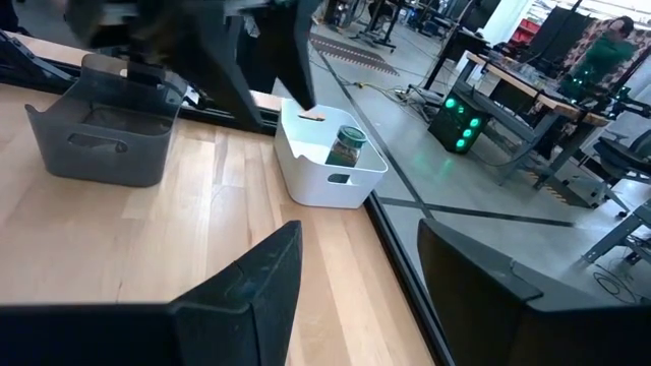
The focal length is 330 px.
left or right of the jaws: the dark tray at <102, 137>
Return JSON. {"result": "left"}
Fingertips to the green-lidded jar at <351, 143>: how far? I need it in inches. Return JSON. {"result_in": 14.6}
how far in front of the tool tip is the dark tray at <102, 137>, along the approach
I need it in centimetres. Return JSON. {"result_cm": 25.1}
